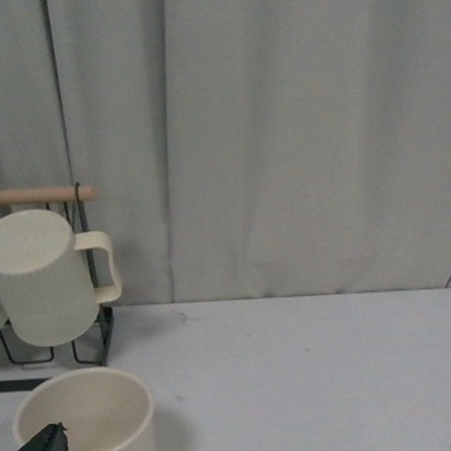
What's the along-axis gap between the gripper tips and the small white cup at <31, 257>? I'd say 12.1 in.
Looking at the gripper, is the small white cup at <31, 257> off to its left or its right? The small white cup at <31, 257>? left.
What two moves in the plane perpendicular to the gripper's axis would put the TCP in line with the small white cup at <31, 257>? Go 6.2 in left and 4.3 in down.
